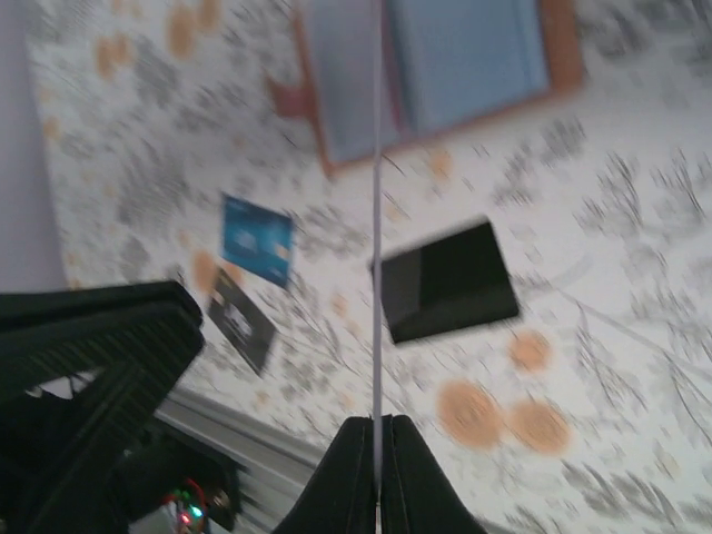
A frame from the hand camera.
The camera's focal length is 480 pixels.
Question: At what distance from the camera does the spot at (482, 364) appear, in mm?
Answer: approximately 251 mm

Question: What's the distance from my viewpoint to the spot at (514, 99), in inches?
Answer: approximately 8.6 in

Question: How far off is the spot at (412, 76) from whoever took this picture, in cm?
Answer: approximately 25.2 cm

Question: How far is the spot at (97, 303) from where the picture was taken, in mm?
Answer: approximately 120 mm

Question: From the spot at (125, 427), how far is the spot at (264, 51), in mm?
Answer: approximately 278 mm

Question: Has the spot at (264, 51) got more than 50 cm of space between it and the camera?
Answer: no

